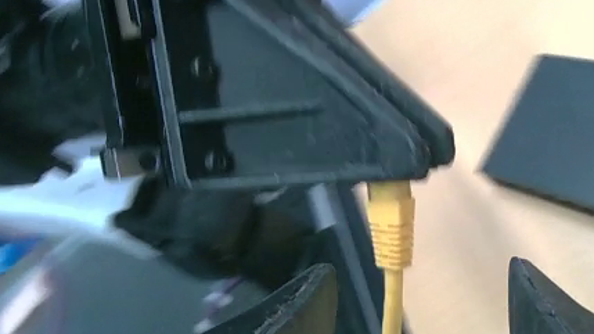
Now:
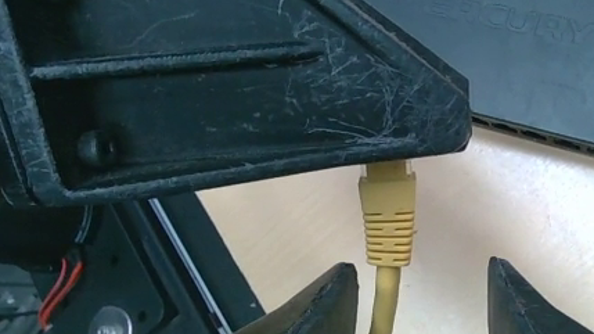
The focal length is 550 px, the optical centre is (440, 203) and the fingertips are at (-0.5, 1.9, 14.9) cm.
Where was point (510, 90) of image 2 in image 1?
out of view
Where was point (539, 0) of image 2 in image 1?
out of view
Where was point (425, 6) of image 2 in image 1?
[563, 123]
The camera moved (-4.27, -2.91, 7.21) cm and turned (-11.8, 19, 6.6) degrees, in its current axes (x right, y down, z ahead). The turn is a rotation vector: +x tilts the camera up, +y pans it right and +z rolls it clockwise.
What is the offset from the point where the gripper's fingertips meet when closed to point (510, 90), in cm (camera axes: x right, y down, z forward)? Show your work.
Same point in image 1: out of view, so can't triangulate
Depth by eye ≈ 25.5 cm
Right of the camera = (x − centre x) × depth ÷ focal length = (510 − 440) × 25.5 ÷ 550 = 3.2 cm
Down from the camera = (y − centre y) × depth ÷ focal length = (90 − 203) × 25.5 ÷ 550 = -5.2 cm
Offset = (right, down, depth) − fingertips = (3.2, -5.2, 25.5) − (-0.5, 1.9, 14.9) = (3.7, -7.1, 10.6) cm
Between the fingers? no
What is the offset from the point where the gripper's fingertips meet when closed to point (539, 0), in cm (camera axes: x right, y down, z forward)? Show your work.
Same point in image 1: out of view, so can't triangulate
Depth by eye ≈ 25.9 cm
Right of the camera = (x − centre x) × depth ÷ focal length = (539 − 440) × 25.9 ÷ 550 = 4.7 cm
Down from the camera = (y − centre y) × depth ÷ focal length = (0 − 203) × 25.9 ÷ 550 = -9.6 cm
Offset = (right, down, depth) − fingertips = (4.7, -9.6, 25.9) − (-0.5, 1.9, 14.9) = (5.2, -11.5, 11.0) cm
Between the fingers? no
